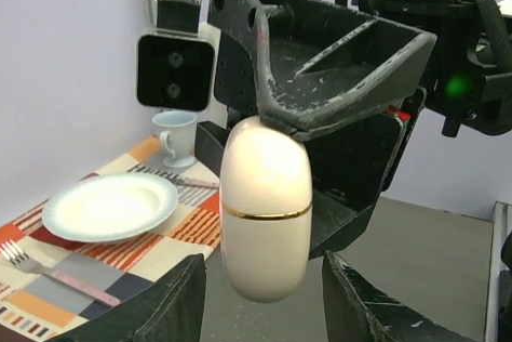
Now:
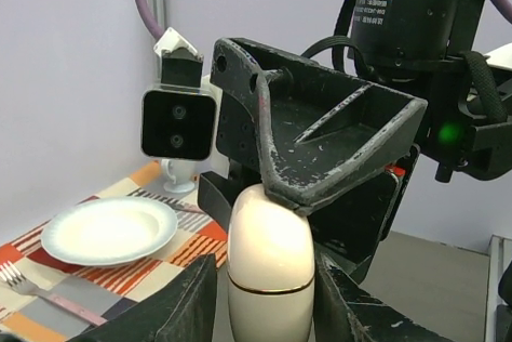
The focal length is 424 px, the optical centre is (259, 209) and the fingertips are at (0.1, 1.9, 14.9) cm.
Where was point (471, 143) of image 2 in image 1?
[480, 93]
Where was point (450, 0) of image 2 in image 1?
out of view
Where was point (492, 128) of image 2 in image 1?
[502, 77]
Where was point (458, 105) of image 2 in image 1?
[467, 54]
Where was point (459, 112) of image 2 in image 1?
[468, 61]
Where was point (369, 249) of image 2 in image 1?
[371, 198]
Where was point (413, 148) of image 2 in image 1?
[419, 91]
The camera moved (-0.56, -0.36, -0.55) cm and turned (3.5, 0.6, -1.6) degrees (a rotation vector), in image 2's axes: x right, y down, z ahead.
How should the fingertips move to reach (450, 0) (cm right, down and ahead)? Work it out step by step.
In image 1: out of view, so can't triangulate
Depth by eye ≈ 21.7 cm
Right of the camera ≈ 10.0 cm
Down from the camera ≈ -10.8 cm
Offset = (right, down, depth) − fingertips = (10.0, -10.8, 21.7) − (0.1, 1.9, 14.9) = (9.9, -12.7, 6.8) cm
Is that point where the fingertips would close? no
